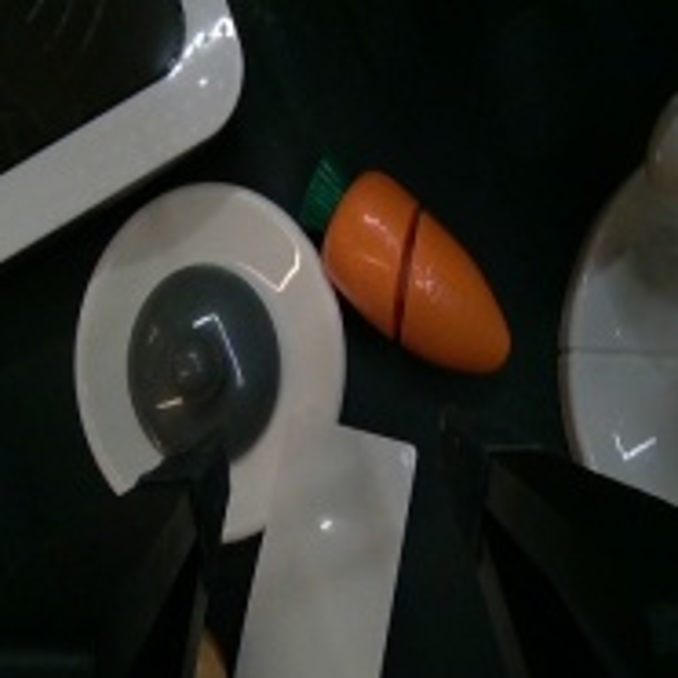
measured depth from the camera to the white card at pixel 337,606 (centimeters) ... 21.3
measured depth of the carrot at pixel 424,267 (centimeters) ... 20.2
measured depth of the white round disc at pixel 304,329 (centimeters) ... 21.4
